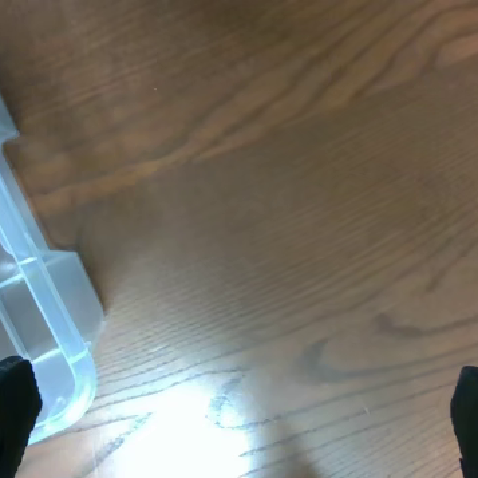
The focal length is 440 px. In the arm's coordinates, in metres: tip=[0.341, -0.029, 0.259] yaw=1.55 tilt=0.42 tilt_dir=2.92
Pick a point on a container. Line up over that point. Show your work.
Container: pixel (18, 303)
Spot straight below the gripper: (210, 277)
Offset right in the image ≈ -0.153 m
Offset up in the image ≈ -0.020 m
Image right, in the arm's axes = (cos(yaw), sin(yaw)) = (cos(1.55), sin(1.55)) = (0.021, 1.000)
Image up, in the arm's axes = (-sin(yaw), cos(yaw)) = (-1.000, 0.021)
Move = offset right · image right + offset up · image up = -0.153 · (0.021, 1.000) + (-0.020) · (-1.000, 0.021) = (0.017, -0.153) m
Target = tip + move = (0.341, -0.029) + (0.017, -0.153) = (0.358, -0.182) m
Distance to move = √(0.017² + (-0.153)²) = 0.154 m
Already lined up (within 0.02 m)? 0.154 ≥ 0.02, so no
